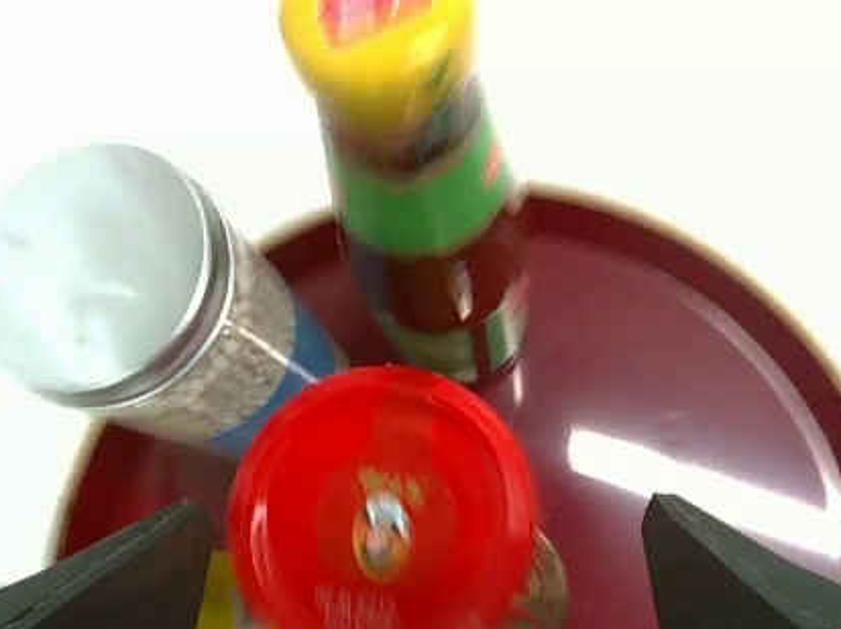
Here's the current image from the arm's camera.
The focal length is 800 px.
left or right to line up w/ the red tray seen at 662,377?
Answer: Right
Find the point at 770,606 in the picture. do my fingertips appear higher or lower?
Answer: Higher
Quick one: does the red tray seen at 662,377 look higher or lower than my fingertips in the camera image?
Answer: Higher
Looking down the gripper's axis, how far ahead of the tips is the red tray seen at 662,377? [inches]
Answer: 4.9 inches
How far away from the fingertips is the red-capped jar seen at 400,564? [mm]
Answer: 21 millimeters
